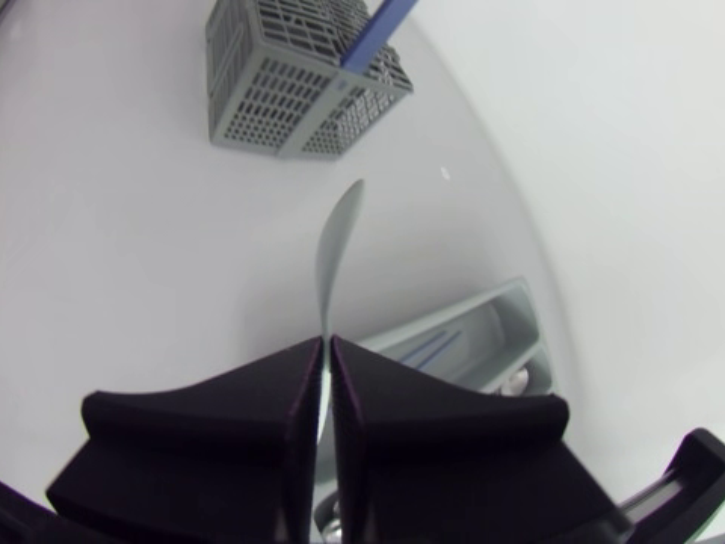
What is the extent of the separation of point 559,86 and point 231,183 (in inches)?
26.26

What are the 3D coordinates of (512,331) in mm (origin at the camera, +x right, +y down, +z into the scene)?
(196, 78, 412)

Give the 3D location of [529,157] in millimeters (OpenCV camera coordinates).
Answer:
(359, -235, 640)

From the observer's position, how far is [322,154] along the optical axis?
332mm

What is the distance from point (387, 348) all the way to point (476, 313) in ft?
0.526

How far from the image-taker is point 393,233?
0.370 m

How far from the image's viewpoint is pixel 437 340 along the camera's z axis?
13.76 inches

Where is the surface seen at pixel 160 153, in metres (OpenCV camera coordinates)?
(-0.164, -0.097, 0.234)

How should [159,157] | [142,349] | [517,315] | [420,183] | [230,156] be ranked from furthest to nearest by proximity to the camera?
[420,183], [517,315], [230,156], [159,157], [142,349]

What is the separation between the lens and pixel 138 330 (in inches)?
7.39

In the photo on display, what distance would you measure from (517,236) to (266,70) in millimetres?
527

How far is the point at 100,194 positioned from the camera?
19.4 cm

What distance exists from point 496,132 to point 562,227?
0.257 meters

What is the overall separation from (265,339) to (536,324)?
32.6 centimetres

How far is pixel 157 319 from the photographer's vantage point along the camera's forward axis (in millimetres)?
198

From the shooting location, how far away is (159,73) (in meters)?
0.253

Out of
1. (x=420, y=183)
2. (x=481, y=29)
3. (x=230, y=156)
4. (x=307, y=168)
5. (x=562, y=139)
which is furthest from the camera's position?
(x=481, y=29)

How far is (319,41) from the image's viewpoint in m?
0.221

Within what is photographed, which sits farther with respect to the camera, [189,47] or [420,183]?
[420,183]

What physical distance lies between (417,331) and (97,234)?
0.253 m

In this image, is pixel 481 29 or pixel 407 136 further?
pixel 481 29

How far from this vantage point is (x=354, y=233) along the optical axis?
1.097ft

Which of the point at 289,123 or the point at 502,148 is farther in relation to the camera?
the point at 502,148
